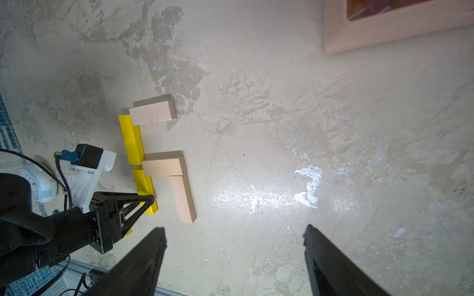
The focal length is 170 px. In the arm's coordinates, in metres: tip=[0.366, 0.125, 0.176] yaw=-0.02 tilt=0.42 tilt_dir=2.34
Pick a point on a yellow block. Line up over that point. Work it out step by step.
Yellow block: pixel (130, 132)
Going straight down, the gripper lands at: (268, 164)
Error right in the picture ~ -0.250 m
Error up in the picture ~ 0.038 m
Picture right, in the arm's axes = (cos(yaw), sin(yaw)) = (cos(-0.02), sin(-0.02)) = (1.000, -0.020)
Picture up, in the arm's axes = (-sin(yaw), cos(yaw)) = (0.020, 1.000)
Move = error right * picture right + error up * picture up = -0.250 * (1.000, -0.020) + 0.038 * (0.020, 1.000) = (-0.249, 0.043) m
New position = tip + move = (0.366, 0.125) + (-0.249, 0.043) = (0.117, 0.168) m
Distance to move = sqrt((-0.249)**2 + 0.043**2) = 0.253 m
Already lined up (within 0.02 m)? 0.253 >= 0.02, so no
